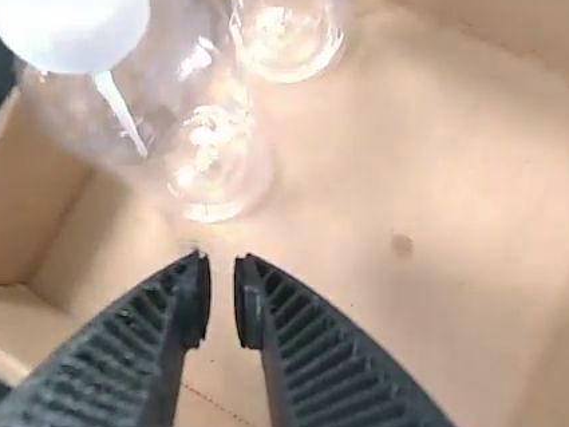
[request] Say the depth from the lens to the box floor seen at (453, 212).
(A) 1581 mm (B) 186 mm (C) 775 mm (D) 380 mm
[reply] B
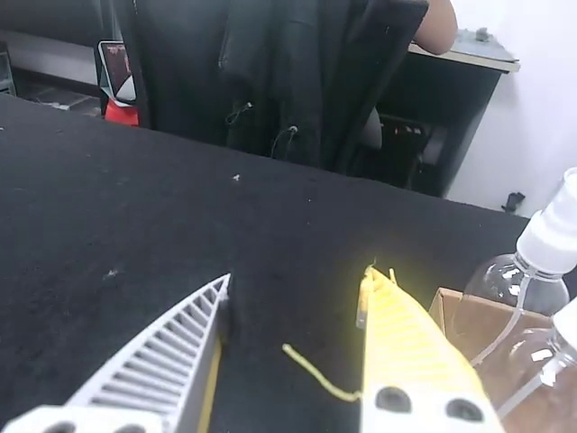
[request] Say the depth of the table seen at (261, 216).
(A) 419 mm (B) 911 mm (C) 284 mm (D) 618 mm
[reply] A
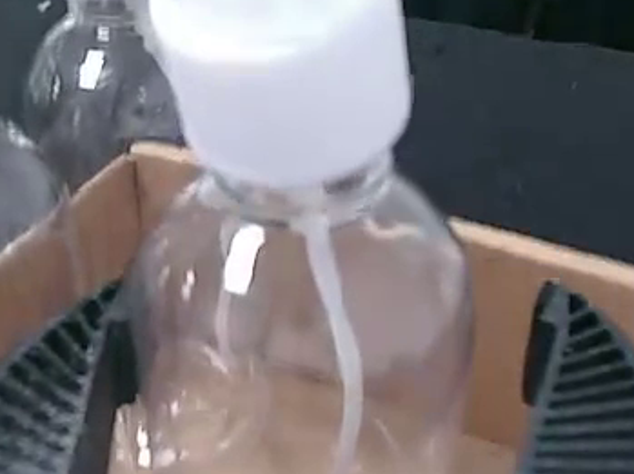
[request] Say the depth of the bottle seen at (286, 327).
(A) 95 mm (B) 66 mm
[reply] A
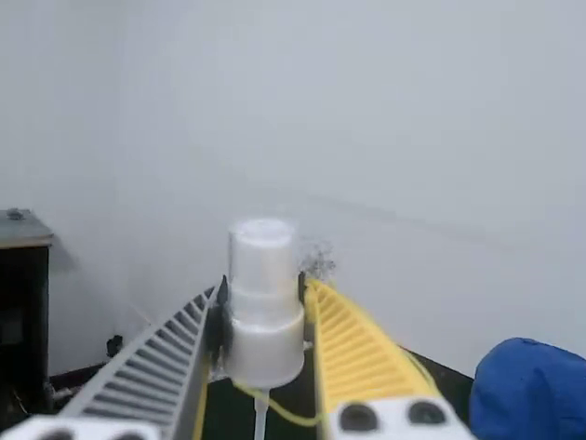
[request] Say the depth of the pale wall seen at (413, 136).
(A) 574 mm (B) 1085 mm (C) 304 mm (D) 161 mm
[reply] A
